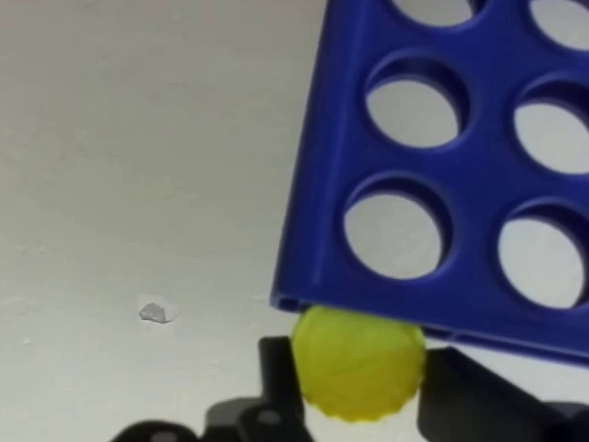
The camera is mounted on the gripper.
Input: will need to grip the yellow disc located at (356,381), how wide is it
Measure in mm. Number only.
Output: 30
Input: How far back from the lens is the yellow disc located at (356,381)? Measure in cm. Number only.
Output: 16.1
